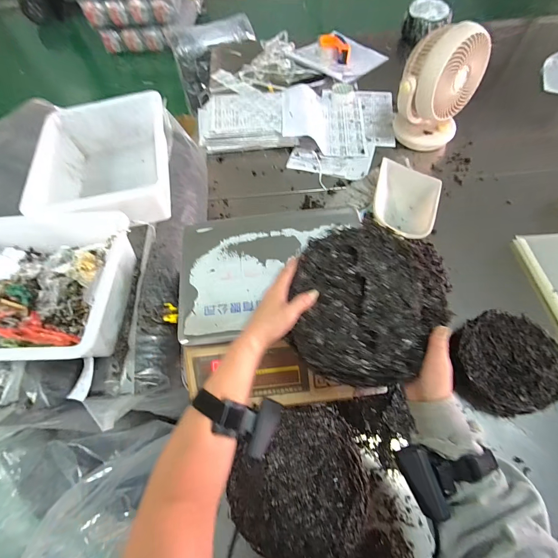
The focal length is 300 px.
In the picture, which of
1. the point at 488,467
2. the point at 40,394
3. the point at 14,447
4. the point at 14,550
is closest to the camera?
the point at 488,467

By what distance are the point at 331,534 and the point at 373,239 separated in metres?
0.436

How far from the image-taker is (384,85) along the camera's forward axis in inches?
56.32

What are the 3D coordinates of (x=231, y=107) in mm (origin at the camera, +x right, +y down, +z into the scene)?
(-164, -591, 1062)

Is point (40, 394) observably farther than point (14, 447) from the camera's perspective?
No

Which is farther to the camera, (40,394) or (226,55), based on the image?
(226,55)

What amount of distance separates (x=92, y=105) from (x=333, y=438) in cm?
92.0

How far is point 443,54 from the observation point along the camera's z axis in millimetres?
791

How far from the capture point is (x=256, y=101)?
3.557ft

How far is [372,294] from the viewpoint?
1.222ft

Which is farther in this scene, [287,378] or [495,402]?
[495,402]

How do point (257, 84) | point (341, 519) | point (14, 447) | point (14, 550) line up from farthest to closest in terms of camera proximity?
point (257, 84) → point (14, 447) → point (14, 550) → point (341, 519)

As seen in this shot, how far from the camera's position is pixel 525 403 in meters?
0.575

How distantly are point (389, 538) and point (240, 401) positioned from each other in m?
0.468

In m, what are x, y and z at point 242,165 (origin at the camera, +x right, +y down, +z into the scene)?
(-0.123, -0.379, 1.022)

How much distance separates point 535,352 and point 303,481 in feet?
1.783

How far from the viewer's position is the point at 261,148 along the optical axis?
1046mm

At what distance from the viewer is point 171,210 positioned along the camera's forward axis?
27.86 inches

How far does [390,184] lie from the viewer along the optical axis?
0.857 m

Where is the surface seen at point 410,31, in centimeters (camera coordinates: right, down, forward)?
(54.9, -102.7, 128.8)

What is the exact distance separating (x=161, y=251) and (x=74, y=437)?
0.615 metres

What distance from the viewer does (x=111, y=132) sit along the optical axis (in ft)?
2.605

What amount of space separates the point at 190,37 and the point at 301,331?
5.191 feet
